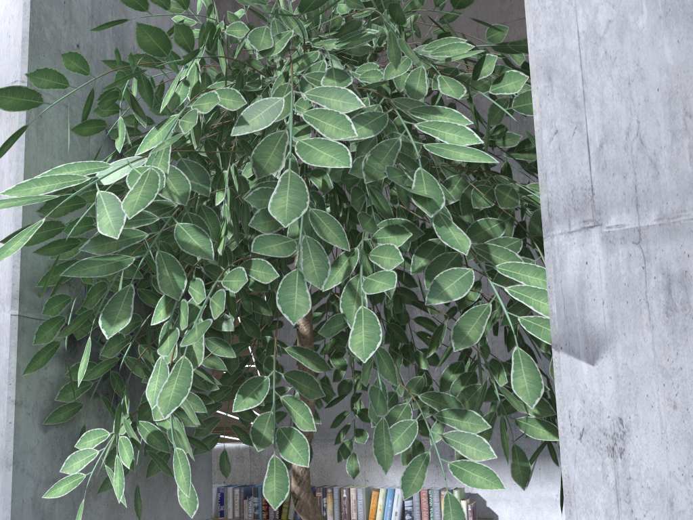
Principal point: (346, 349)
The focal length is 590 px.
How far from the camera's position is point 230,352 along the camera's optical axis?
1039mm

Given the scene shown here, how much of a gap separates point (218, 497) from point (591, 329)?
405 cm

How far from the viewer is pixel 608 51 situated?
592mm

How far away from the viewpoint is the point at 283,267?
1.25 m

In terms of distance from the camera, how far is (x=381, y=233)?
2.21 ft

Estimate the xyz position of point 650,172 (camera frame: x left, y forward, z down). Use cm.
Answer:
(-29, 57, -17)

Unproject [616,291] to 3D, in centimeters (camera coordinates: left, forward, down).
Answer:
(-26, 57, -6)

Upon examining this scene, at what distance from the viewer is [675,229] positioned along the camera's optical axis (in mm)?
553

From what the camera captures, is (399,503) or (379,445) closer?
(379,445)

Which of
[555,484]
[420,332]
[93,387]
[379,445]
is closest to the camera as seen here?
[379,445]

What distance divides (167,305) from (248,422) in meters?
0.56

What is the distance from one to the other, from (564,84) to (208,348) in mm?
682

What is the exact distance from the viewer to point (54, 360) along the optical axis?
0.93 m

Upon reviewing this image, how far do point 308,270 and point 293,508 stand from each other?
11.9 ft

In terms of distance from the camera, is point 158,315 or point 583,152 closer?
point 583,152

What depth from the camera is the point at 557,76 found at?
2.00ft

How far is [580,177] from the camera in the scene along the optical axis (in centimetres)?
59

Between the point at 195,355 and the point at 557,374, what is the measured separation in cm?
38

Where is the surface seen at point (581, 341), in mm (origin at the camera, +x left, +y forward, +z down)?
(-227, 573, -8)

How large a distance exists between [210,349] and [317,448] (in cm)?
341

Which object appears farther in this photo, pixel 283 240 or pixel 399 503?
pixel 399 503

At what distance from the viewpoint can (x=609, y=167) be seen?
58 cm

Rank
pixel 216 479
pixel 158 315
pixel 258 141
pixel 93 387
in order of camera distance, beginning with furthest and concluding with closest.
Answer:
1. pixel 216 479
2. pixel 258 141
3. pixel 93 387
4. pixel 158 315
